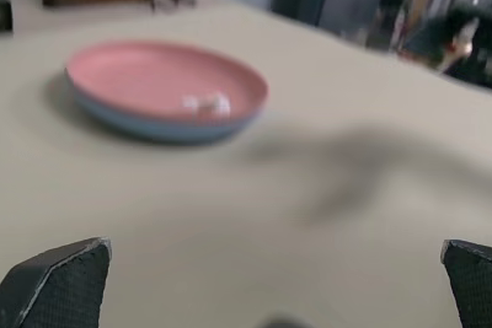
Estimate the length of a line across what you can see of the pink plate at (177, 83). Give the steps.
Physical span ~ 18.5 cm
Endpoints: (66, 67), (266, 96)
Apparent span = sqrt((266 - 66)**2 + (96 - 67)**2) = 202 px
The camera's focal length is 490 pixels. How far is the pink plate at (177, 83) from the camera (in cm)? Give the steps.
Distance = focal length * physical span / apparent span = 490 * 18.5 / 202 = 44.9 cm
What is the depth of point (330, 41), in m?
0.796
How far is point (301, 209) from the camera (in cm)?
35.8
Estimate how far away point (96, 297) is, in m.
0.094
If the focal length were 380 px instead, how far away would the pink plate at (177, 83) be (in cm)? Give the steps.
Distance = focal length * physical span / apparent span = 380 * 18.5 / 202 = 34.8 cm
